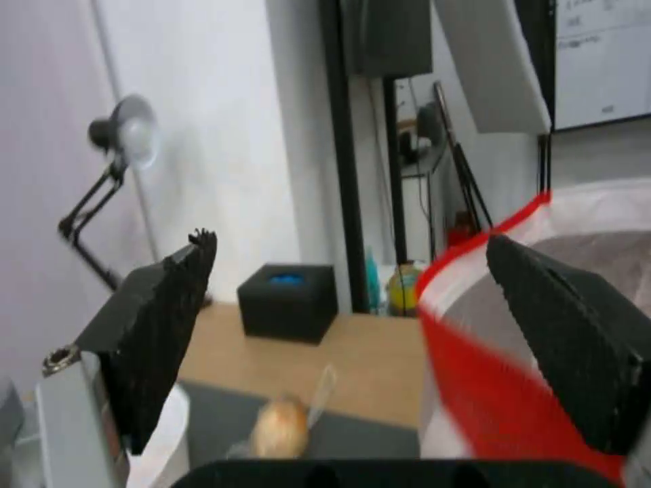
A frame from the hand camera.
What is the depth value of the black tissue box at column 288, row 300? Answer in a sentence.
Its depth is about 0.700 metres.

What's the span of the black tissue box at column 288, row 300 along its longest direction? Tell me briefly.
0.228 metres end to end.

